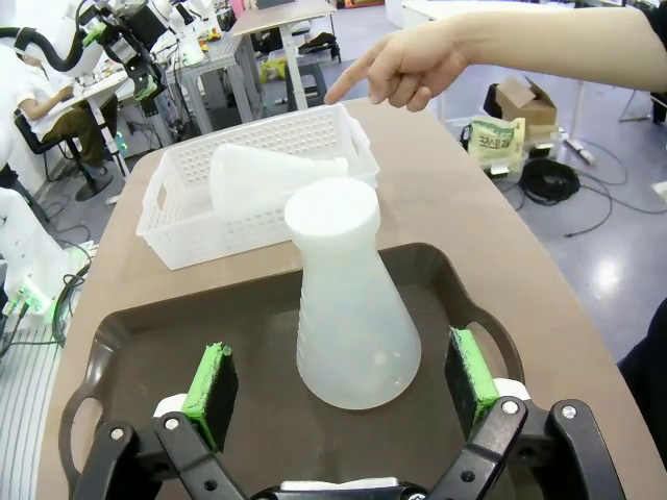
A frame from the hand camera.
1. Checking: how far is the spot at column 82, row 384 from the upright flask near column 349, row 302? In cm, please. Reply in plain English.
The real-world distance between the spot at column 82, row 384 and the upright flask near column 349, row 302 is approximately 30.1cm.
2. How far are the spot at column 303, row 132 and the spot at column 81, row 188 from each other? In cm, please. Reply in plain English.
As the crow flies, the spot at column 303, row 132 to the spot at column 81, row 188 is 295.3cm.
3. the depth at the upright flask near column 349, row 302? In cm, please. Reply in plain English.
The upright flask near column 349, row 302 has a depth from the camera of 20.9cm.
4. distance camera the spot at column 82, row 384
In cm, please. Reply in plain English.
Along the camera's viewing axis, the spot at column 82, row 384 is 31.0cm out.
5. Judge whether the spot at column 303, row 132 lies more than 42cm away from the camera.
Yes
6. depth from camera for the spot at column 81, row 188
In cm, please. Reply in plain English.
The distance from the camera to the spot at column 81, row 188 comes out to 262.6cm.
7. Depth reading at the spot at column 538, row 458? In cm, please. Reply in plain English.
The spot at column 538, row 458 is at a depth of 8.1cm.
